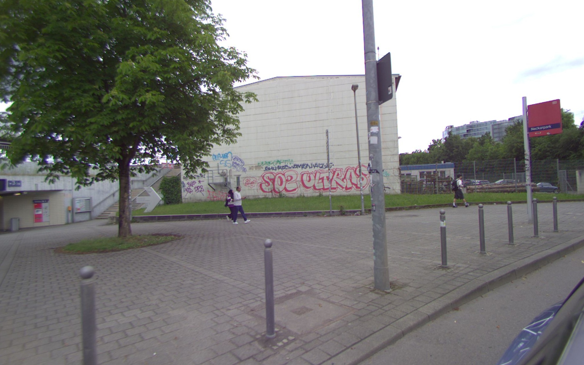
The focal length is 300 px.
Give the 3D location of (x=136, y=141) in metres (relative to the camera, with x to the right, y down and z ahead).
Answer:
(-5.32, -1.36, 10.31)

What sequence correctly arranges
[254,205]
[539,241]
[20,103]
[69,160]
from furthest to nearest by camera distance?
[254,205]
[69,160]
[20,103]
[539,241]

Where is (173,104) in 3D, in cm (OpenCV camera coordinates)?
(-361, -228, 917)

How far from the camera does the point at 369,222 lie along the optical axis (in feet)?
38.0

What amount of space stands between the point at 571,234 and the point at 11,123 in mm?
15052

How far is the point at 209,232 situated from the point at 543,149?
54.0m

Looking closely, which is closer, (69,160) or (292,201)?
(69,160)

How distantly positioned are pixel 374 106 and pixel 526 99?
8755 mm

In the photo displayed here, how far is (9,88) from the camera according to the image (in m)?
8.75

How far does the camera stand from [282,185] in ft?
80.8

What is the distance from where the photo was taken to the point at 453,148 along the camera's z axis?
7435cm

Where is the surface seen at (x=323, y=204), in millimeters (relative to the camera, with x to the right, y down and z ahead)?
(1724, 1172, 16692)

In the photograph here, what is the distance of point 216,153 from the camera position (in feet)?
85.2

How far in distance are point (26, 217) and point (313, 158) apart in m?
21.3

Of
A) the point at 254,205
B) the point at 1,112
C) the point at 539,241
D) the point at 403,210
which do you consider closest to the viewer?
the point at 539,241

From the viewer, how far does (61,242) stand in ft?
36.9

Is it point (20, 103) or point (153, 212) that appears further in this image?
point (153, 212)

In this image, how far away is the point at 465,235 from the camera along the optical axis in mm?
7770

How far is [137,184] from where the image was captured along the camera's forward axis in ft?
98.5

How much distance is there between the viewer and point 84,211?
2432cm

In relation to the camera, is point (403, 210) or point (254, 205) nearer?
point (403, 210)

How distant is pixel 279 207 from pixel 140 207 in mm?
14096

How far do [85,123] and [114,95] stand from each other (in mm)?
2166
